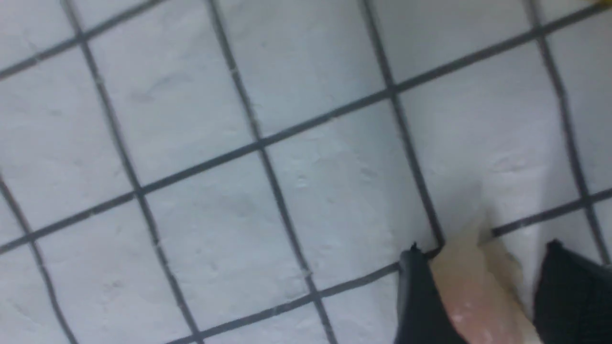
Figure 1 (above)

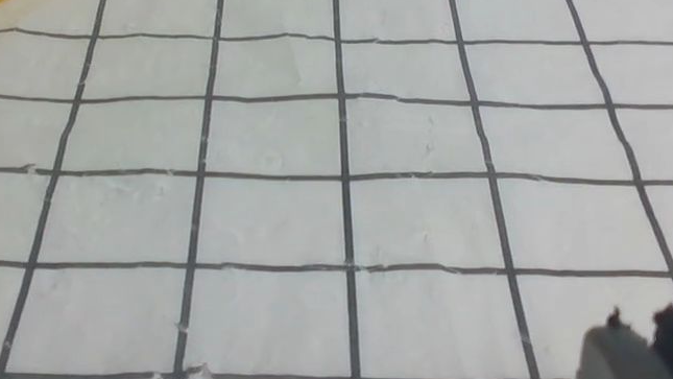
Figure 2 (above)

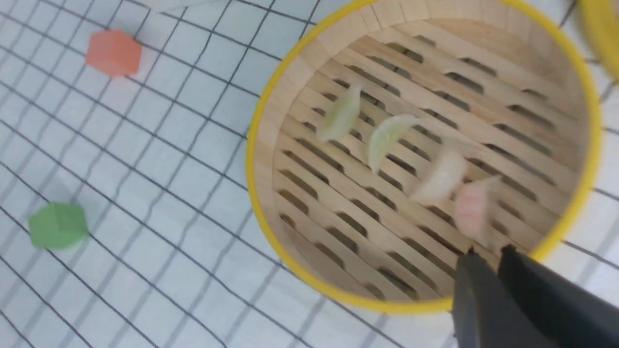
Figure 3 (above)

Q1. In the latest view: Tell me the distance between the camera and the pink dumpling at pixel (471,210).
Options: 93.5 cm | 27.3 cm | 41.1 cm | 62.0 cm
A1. 27.3 cm

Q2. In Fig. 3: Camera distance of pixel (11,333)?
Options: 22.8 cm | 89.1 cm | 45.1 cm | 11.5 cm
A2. 45.1 cm

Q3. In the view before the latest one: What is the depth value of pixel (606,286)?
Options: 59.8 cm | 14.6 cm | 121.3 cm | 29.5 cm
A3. 29.5 cm

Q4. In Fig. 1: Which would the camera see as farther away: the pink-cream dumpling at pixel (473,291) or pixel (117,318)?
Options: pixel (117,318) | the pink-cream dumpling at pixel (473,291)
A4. pixel (117,318)

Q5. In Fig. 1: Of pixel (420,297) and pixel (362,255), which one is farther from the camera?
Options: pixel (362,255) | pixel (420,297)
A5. pixel (362,255)

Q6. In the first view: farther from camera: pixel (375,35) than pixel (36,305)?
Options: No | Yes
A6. No

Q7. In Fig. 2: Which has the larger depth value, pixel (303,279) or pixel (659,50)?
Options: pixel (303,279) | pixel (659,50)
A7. pixel (659,50)

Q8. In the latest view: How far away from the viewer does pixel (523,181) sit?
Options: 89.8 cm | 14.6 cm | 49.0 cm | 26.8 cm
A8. 26.8 cm

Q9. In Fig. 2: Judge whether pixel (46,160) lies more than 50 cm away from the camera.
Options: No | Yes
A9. No

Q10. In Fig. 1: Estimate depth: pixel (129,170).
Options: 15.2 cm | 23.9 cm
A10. 15.2 cm

